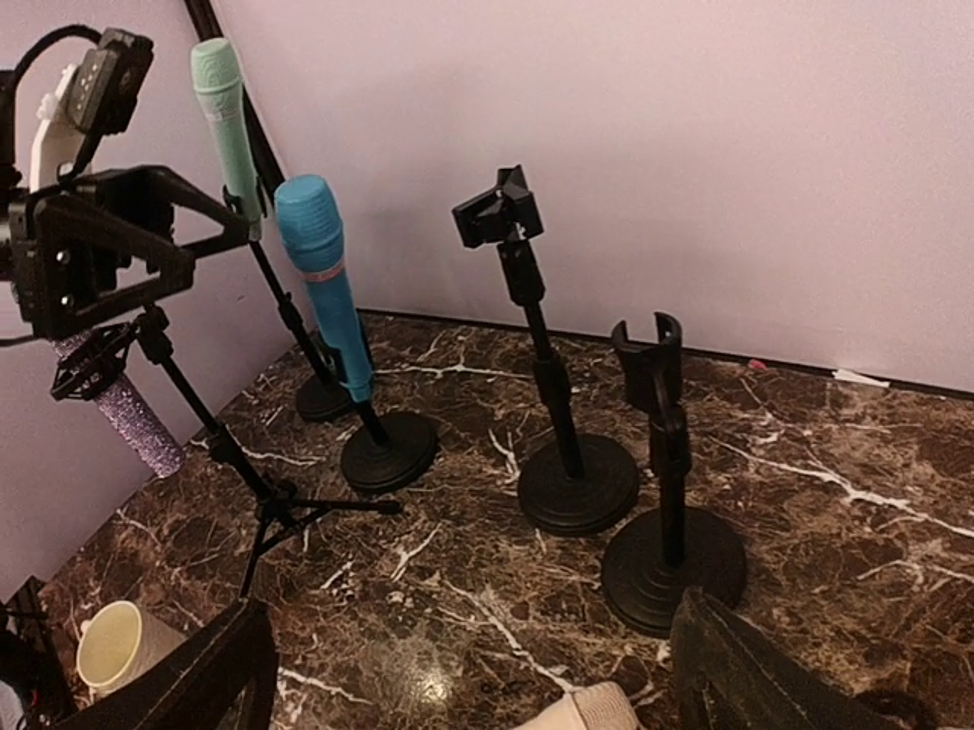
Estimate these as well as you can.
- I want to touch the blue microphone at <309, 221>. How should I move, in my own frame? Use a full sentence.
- The three-part move needed to put the fingertips on the blue microphone at <309, 221> is 0.108m to the left, 0.035m up and 0.267m forward.
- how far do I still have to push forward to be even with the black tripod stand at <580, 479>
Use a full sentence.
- Ignoring sideways offset, the black tripod stand at <580, 479> is ahead of the fingertips along the gripper's pointing direction by 0.291m.
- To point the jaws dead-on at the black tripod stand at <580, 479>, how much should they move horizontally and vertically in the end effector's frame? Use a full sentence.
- The sideways and vertical offset from the gripper's axis to the black tripod stand at <580, 479> is 0.092m to the right and 0.190m down.
